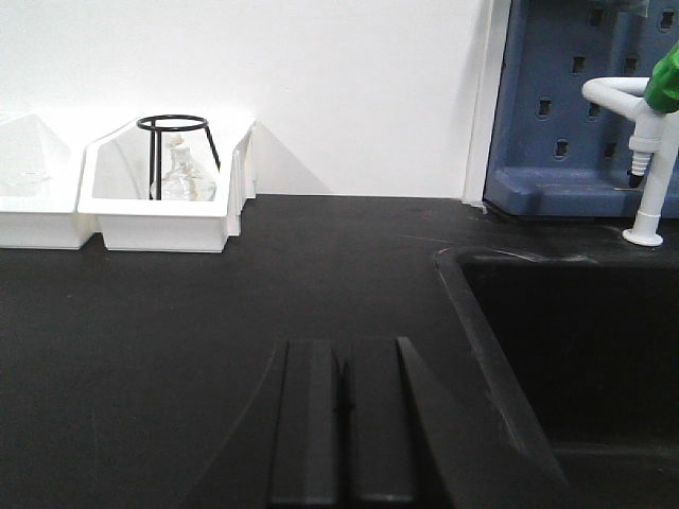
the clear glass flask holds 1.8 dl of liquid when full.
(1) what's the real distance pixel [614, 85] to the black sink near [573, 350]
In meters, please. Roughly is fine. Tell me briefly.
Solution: ~0.30 m
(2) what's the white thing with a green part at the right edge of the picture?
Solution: it looks like a white lab-style faucet with a green handle.
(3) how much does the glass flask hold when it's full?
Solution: 1.8 dl
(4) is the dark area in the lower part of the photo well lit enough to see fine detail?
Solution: no, the lower part is very dark and little fine detail shows.
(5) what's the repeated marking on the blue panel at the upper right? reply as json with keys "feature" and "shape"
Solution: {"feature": "holes or slots", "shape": "small and roughly rectangular"}
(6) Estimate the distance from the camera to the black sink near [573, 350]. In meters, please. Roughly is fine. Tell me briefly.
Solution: Looks like 0.63 m.
